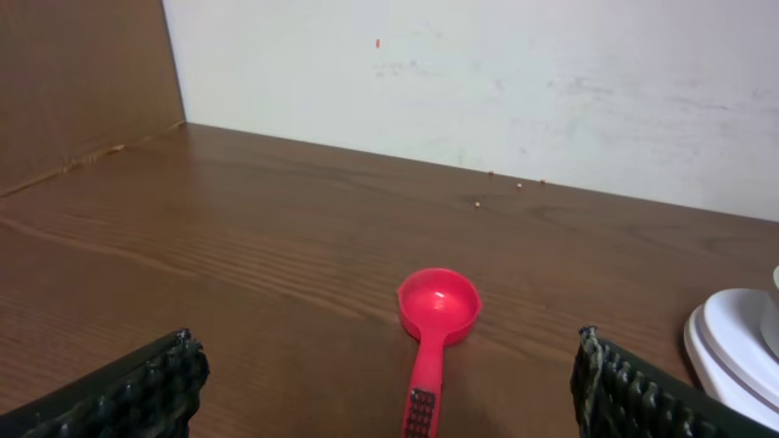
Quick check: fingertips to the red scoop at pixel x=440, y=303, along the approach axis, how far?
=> Approximately 18.6cm
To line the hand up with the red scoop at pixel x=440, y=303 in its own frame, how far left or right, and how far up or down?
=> Right: 3.8cm; down: 12.9cm
